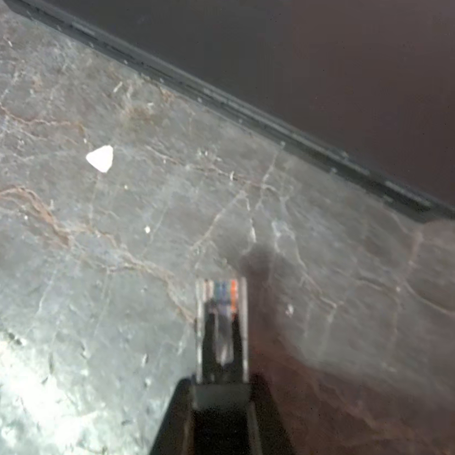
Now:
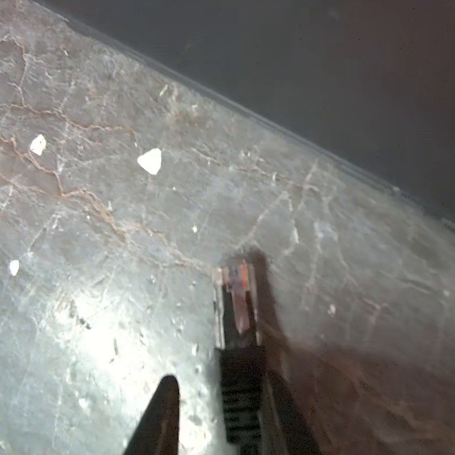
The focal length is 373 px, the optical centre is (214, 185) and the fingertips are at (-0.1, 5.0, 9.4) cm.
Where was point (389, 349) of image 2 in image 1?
[346, 348]
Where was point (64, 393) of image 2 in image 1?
out of view
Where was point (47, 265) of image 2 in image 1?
out of view
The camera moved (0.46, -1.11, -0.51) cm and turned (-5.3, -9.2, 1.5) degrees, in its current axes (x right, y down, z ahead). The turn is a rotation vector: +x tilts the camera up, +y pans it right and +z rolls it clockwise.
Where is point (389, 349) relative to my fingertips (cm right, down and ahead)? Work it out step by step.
Match in image 1: (346, 348)
Lens distortion: small
Corrected for the turn = (346, 348) rotated by (5.3, 9.2, -1.5) degrees = (416, 314)
Disparity in y = 314 − 349 = -35 px
Pixels from centre = 314 − 185 = 129 px
Depth = (focal length × move down − pixels from centre × move ahead) / disparity = (373 × (-1.11) − 129 × (-0.51)) / (-35) = (-414.03 − (-65.79)) / (-35) = -348.24 / (-35) = 9.9 cm
Right of the camera ≈ 4.7 cm
Down from the camera ≈ 4.1 cm
Offset = (right, down, depth) − fingertips = (4.7, 4.1, 9.9) − (-0.1, 5.0, 9.4) = (4.8, -0.9, 0.5) cm
Is that point where the fingertips would close? maybe
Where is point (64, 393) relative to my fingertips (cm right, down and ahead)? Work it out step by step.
Match in image 1: out of view, so can't triangulate
Depth ≈ 12.5 cm
Right of the camera ≈ -5.1 cm
Down from the camera ≈ 6.6 cm
Offset = (right, down, depth) − fingertips = (-5.1, 6.6, 12.5) − (-0.1, 5.0, 9.4) = (-5.0, 1.6, 3.1) cm
Is that point where the fingertips would close? no
